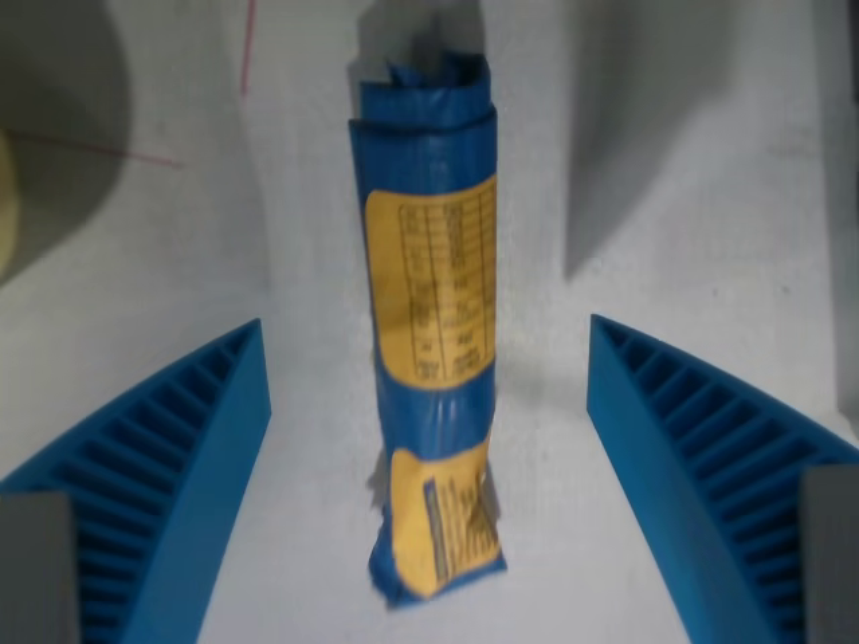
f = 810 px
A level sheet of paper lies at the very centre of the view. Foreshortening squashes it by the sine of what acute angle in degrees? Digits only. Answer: 65
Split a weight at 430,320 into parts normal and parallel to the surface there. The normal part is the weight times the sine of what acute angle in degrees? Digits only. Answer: 75
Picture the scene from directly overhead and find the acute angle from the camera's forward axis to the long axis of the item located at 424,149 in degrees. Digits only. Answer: 2
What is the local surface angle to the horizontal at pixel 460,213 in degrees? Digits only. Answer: 18
